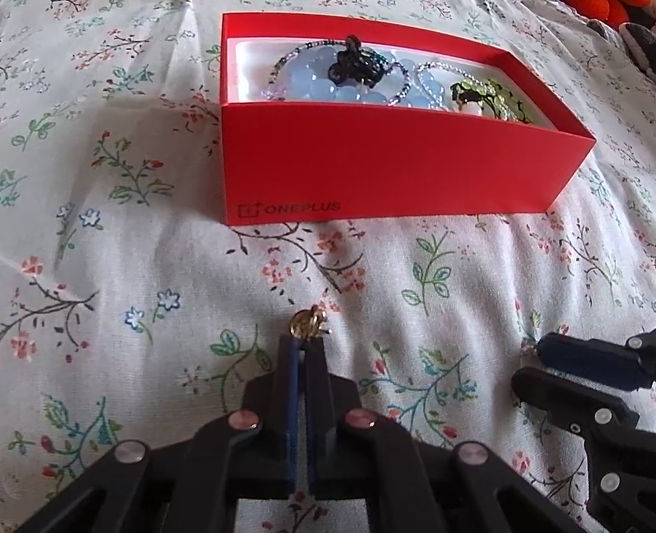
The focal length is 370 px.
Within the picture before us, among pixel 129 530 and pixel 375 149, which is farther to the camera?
pixel 375 149

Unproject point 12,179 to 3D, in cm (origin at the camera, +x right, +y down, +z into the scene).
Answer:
(-15.5, -4.2, 12.6)

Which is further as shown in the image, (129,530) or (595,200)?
(595,200)

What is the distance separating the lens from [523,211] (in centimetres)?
17.9

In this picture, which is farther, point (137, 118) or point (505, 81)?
point (505, 81)

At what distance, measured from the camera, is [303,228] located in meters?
0.149

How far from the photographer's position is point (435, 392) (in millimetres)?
125

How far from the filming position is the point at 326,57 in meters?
0.150

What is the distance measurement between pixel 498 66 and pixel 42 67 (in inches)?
12.48

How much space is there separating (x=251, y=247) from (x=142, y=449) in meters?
0.089

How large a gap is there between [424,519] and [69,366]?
116 millimetres

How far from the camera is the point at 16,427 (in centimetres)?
8.0

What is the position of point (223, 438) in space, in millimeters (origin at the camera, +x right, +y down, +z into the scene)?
(-22, 37, 70)

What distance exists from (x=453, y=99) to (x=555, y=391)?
13.7cm

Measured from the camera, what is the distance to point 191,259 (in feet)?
0.426

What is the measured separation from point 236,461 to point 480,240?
0.144m

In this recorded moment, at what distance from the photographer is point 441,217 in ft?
0.545

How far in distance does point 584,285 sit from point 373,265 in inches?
4.89

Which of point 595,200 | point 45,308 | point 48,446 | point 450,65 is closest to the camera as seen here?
point 48,446

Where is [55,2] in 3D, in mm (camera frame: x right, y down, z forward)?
(-267, -266, 212)

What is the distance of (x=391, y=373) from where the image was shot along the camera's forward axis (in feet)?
0.415

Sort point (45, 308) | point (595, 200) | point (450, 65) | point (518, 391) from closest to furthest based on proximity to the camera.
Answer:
point (45, 308) < point (518, 391) < point (450, 65) < point (595, 200)

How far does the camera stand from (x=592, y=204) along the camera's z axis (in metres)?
0.198
